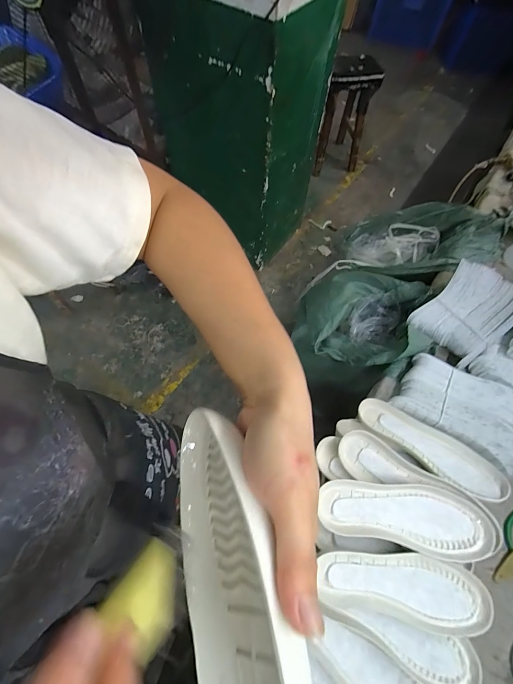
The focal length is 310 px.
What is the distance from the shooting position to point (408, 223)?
1053 millimetres

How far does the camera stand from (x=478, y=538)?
47.9cm

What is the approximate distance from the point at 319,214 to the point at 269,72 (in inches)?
42.68

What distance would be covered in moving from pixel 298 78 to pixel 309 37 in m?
0.109

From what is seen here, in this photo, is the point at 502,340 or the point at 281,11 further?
the point at 281,11

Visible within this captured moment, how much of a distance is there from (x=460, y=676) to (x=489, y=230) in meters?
0.956

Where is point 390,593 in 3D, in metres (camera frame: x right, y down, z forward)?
(0.199, 0.373, 0.465)

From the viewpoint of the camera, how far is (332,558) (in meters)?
0.477

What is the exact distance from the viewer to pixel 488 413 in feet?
1.948

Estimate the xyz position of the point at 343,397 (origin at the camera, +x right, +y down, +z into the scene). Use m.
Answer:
(0.242, 0.154, 0.876)

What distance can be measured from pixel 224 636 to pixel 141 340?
55.20 inches

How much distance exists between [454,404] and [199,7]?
1198 millimetres

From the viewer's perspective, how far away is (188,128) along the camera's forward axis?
120.2 centimetres

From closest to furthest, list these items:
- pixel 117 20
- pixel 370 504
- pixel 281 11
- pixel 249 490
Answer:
pixel 249 490 < pixel 370 504 < pixel 281 11 < pixel 117 20

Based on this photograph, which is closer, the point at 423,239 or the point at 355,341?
the point at 355,341

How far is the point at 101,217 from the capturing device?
0.723 feet

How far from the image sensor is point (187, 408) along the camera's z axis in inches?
53.65

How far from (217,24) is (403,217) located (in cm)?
78.0

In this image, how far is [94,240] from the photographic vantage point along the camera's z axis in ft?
0.743

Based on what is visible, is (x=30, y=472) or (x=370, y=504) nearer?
(x=30, y=472)

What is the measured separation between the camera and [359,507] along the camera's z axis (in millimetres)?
506

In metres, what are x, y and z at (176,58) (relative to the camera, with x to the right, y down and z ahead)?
(-0.258, -0.909, 1.005)

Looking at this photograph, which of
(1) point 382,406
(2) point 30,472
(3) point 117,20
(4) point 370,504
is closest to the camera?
(2) point 30,472
